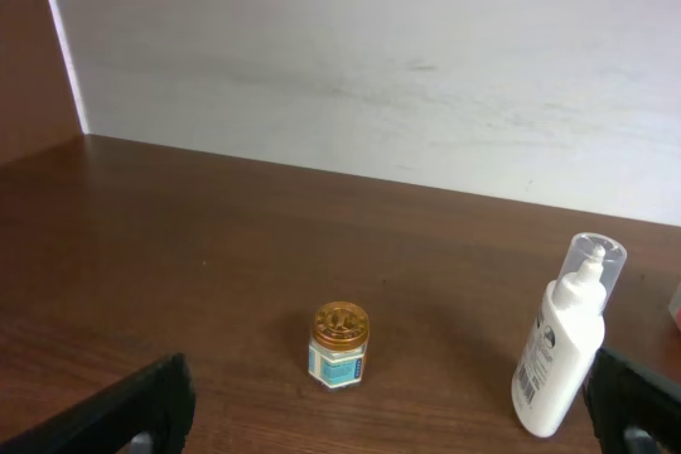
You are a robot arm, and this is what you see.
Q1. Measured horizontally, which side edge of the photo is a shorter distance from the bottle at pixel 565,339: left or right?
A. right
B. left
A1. A

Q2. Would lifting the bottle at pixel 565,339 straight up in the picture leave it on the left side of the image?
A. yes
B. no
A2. B

